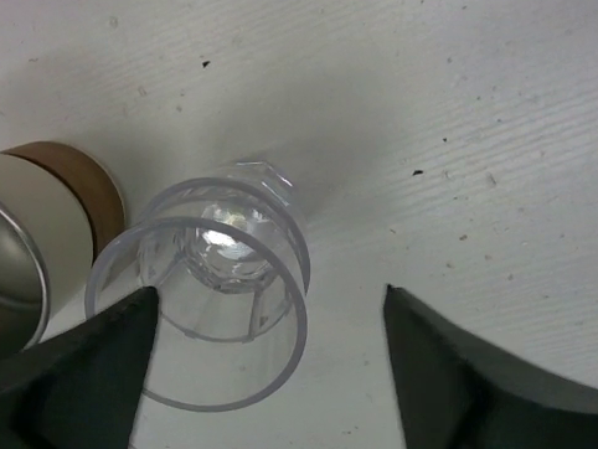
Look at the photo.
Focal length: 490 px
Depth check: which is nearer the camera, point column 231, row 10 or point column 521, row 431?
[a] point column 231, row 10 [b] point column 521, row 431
b
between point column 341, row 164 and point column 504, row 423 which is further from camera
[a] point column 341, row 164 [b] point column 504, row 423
a
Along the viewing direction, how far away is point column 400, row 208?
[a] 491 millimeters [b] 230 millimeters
b
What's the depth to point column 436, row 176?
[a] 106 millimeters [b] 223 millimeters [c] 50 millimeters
b
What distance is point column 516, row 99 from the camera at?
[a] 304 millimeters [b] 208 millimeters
b
